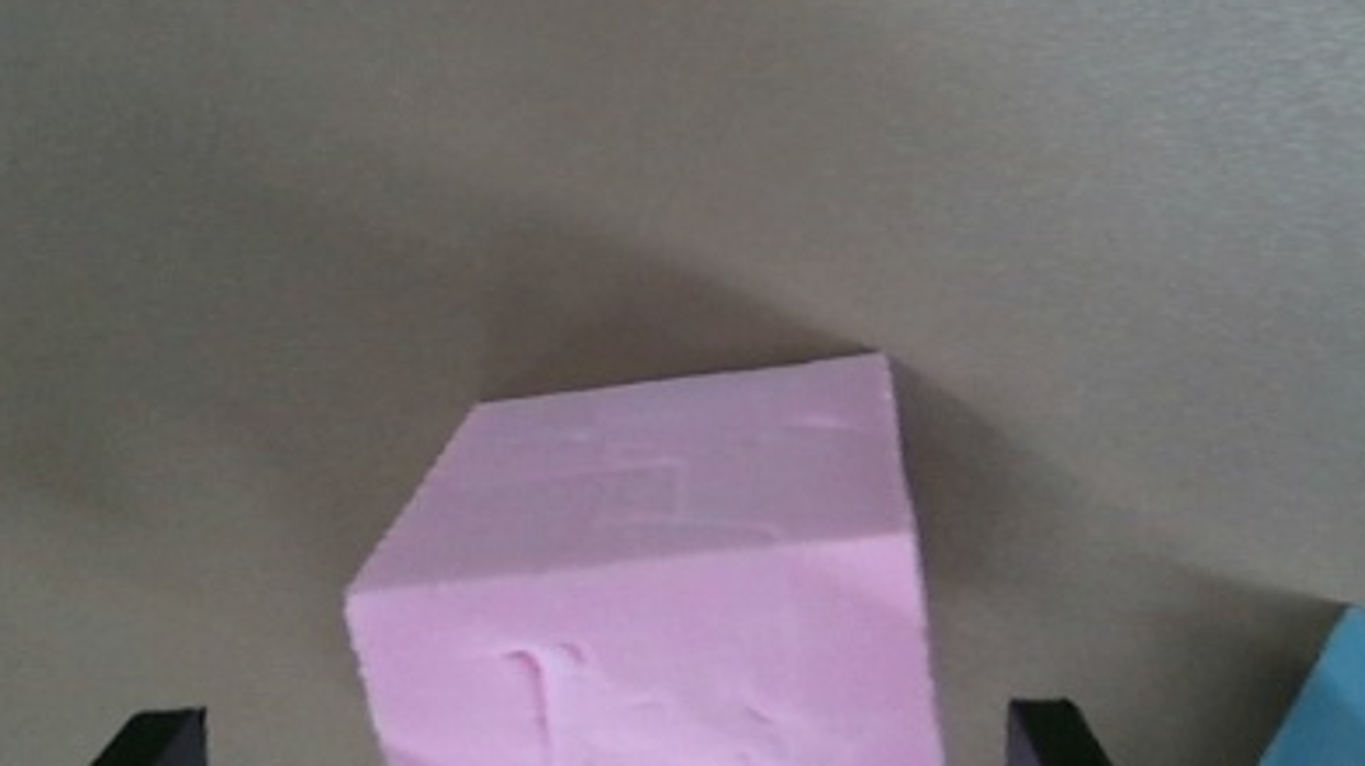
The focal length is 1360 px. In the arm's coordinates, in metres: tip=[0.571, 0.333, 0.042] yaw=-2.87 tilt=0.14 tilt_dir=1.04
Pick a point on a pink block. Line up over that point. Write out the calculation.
Pink block: pixel (663, 694)
Going straight down, the gripper lands at: (609, 729)
Offset right in the image ≈ 0.008 m
Offset up in the image ≈ 0.015 m
Image right, in the arm's axes = (cos(yaw), sin(yaw)) = (cos(-2.87), sin(-2.87)) = (-0.963, -0.268)
Image up, in the arm's axes = (-sin(yaw), cos(yaw)) = (0.268, -0.963)
Move = offset right × image right + offset up × image up = 0.008 × (-0.963, -0.268) + 0.015 × (0.268, -0.963) = (-0.004, -0.017) m
New position = tip + move = (0.571, 0.333) + (-0.004, -0.017) = (0.567, 0.316) m
Length of the move = √((-0.004)² + (-0.017)²) = 0.017 m
Lined up before moving (within 0.02 m)? 0.017 < 0.02, so yes
